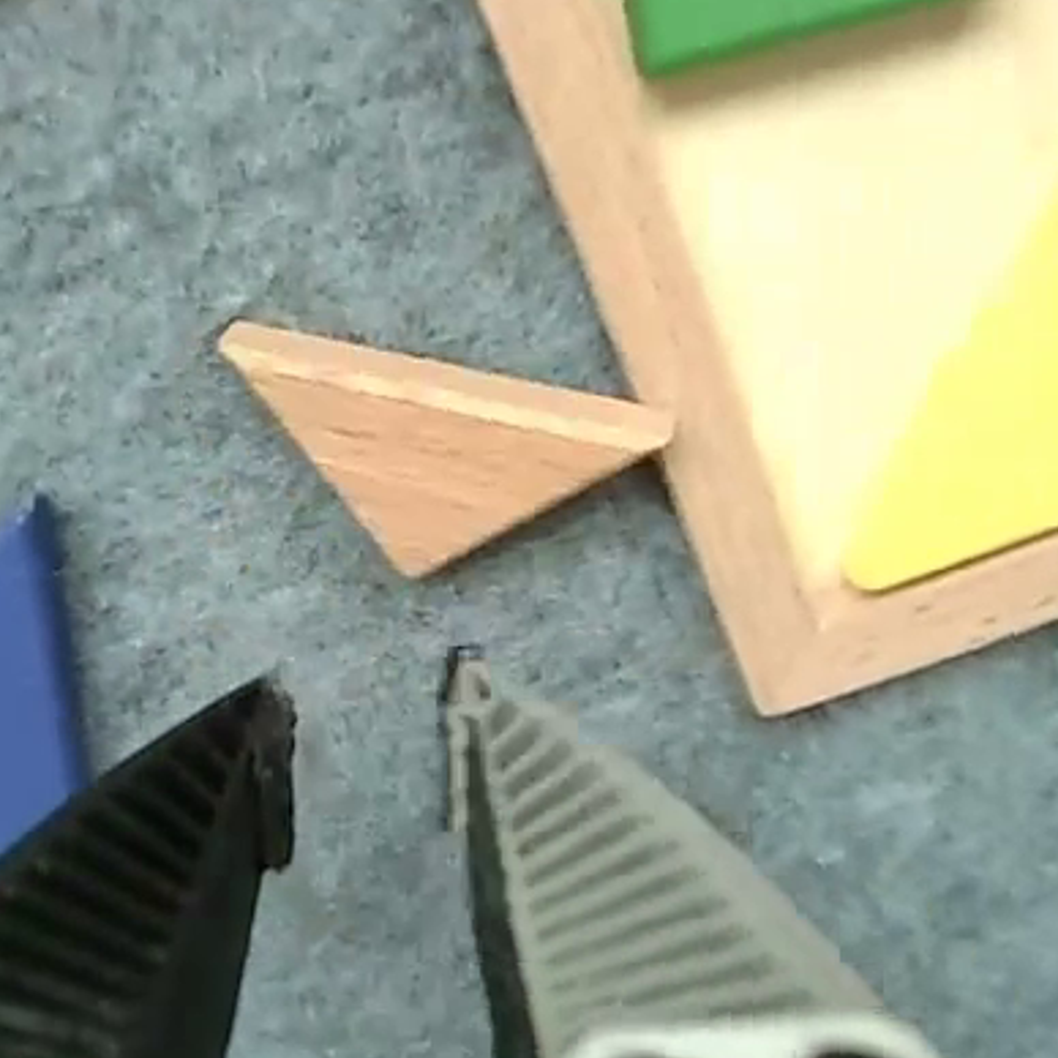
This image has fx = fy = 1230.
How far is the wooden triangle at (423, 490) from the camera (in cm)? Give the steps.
True size ≈ 2.5 cm
Endpoints: (406, 573), (450, 362)
Size in the image = √((450 − 406)² + (573 − 362)²) = 216 px
Depth = focal length × true size / size in the image = 1230 × 2.5 / 216 = 14.2 cm
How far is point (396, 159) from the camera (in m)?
0.132
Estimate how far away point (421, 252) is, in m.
0.135
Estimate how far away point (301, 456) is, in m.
0.143
